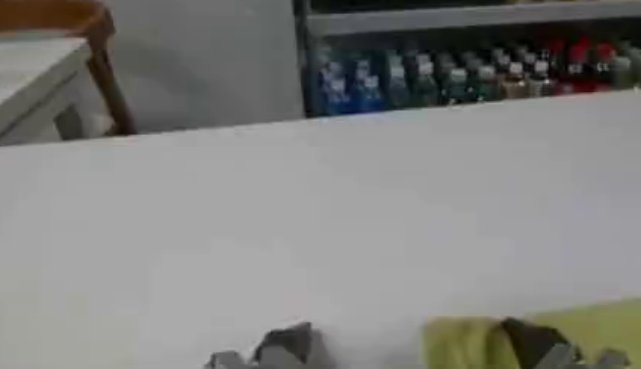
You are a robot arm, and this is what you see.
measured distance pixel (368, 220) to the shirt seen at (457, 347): 11.3 cm
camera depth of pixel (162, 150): 41.5 cm
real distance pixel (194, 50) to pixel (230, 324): 158.6 cm
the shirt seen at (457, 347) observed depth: 20.7 cm
